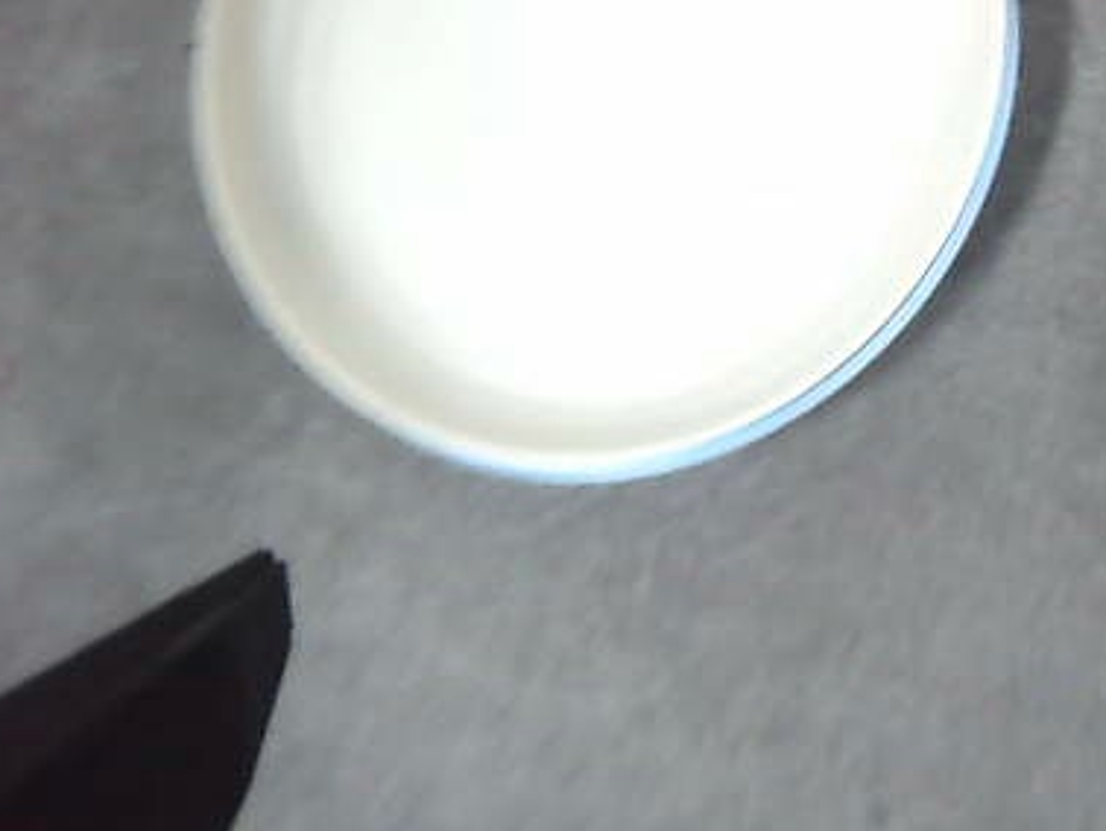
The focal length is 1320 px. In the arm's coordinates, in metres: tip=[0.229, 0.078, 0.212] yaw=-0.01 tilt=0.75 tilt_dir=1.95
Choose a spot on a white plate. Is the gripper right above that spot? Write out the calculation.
White plate: pixel (607, 27)
Going straight down, the gripper lands at: (998, 656)
Error right in the image ≈ -0.092 m
Error up in the image ≈ 0.159 m
Image right, in the arm's axes = (cos(yaw), sin(yaw)) = (cos(-0.01), sin(-0.01)) = (1.000, -0.010)
Image up, in the arm's axes = (-sin(yaw), cos(yaw)) = (0.010, 1.000)
Move = error right · image right + error up · image up = -0.092 · (1.000, -0.010) + 0.159 · (0.010, 1.000) = (-0.090, 0.160) m
Target = tip + move = (0.229, 0.078) + (-0.090, 0.160) = (0.139, 0.238) m
Distance to move = √((-0.090)² + 0.160²) = 0.184 m
Lined up (within 0.02 m)? 0.184 ≥ 0.02, so no
